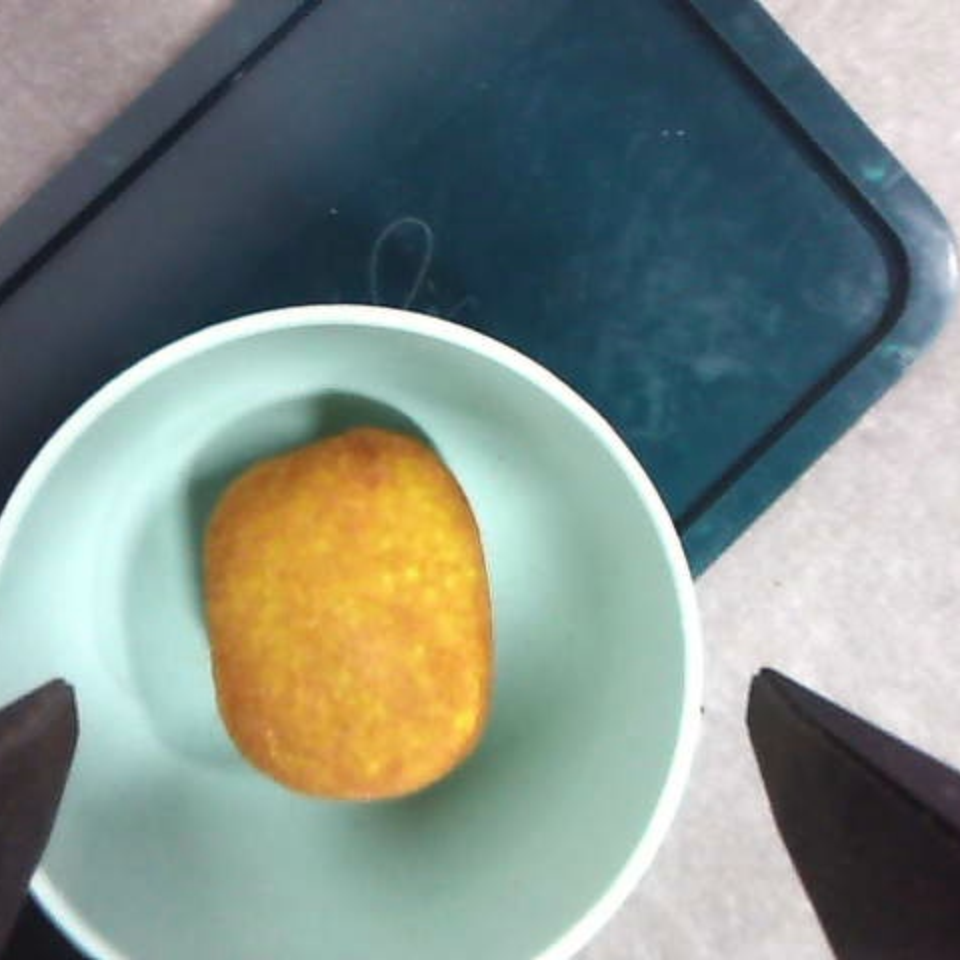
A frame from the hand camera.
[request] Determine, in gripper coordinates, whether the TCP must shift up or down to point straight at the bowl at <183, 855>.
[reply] down
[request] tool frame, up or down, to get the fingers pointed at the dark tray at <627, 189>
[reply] up
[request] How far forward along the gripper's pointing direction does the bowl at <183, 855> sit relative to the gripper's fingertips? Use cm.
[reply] 3.6
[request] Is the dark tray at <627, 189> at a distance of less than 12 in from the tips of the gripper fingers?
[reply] Yes.
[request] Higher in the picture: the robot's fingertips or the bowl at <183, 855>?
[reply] The robot's fingertips.
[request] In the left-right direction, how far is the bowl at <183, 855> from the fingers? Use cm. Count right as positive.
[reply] -4.7
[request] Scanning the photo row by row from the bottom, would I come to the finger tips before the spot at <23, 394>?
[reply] Yes.
